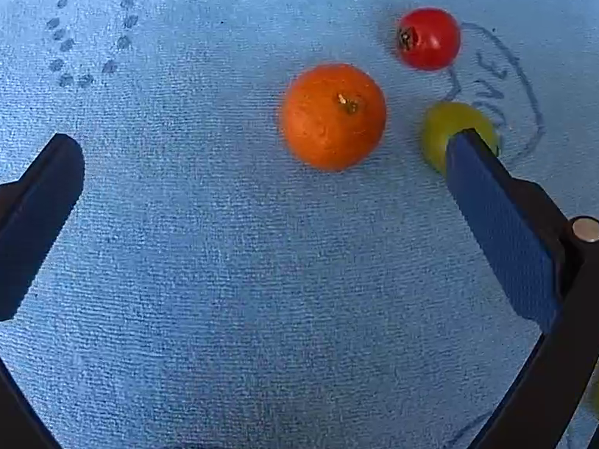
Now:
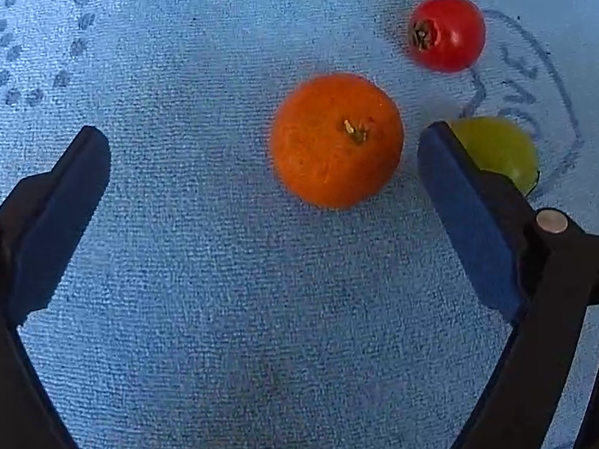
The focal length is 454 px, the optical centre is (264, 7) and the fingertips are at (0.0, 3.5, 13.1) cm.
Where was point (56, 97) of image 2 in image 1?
[104, 81]
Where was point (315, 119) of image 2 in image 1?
[315, 94]
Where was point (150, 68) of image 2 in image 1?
[185, 59]
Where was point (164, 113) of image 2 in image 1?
[196, 95]
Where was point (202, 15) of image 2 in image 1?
[228, 19]
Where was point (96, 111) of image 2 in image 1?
[139, 92]
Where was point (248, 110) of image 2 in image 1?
[264, 95]
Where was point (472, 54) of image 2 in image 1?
[449, 55]
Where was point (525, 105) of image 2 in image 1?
[493, 100]
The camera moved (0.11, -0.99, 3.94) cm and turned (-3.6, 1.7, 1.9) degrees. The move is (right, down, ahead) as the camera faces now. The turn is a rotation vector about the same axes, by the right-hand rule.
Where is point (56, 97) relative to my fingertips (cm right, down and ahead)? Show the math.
Match in image 1: (104, 81)
Lens distortion: too large to triangulate
Depth by eye ≈ 15.4 cm
Right of the camera ≈ -7.7 cm
Down from the camera ≈ 3.4 cm
From the fingertips = (right, down, depth) - fingertips = (-7.7, 3.4, 15.4) - (0.0, 3.5, 13.1) = (-7.7, -0.1, 2.3) cm
Would closing now pinch that exact spot? no
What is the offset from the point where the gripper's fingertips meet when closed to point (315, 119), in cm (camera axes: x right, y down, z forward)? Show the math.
Match in image 1: (315, 94)
Lens distortion: small
With the camera's turn undone = (315, 94) rotated by (3.6, -1.7, -1.9) degrees = (303, 63)
Shift in y = 63 - 119 = -56 px
Pixels from centre = 63 - 7 = 56 px
Depth = (focal length × move down - pixels from centre × move ahead) / shift = (454 × (-0.99) - 56 × 3.94) / (-56) = (-449.46 - 220.64) / (-56) = -670.1 / (-56) = 12.0 cm
Right of the camera = (x - centre x) × depth / focal length = (315 - 264) × 12.0 / 454 = 1.3 cm
Down from the camera = (y - centre y) × depth / focal length = (119 - 7) × 12.0 / 454 = 3.0 cm
From the fingertips = (right, down, depth) - fingertips = (1.3, 3.0, 12.0) - (0.0, 3.5, 13.1) = (1.3, -0.5, -1.1) cm
Would closing now pinch that exact spot? yes
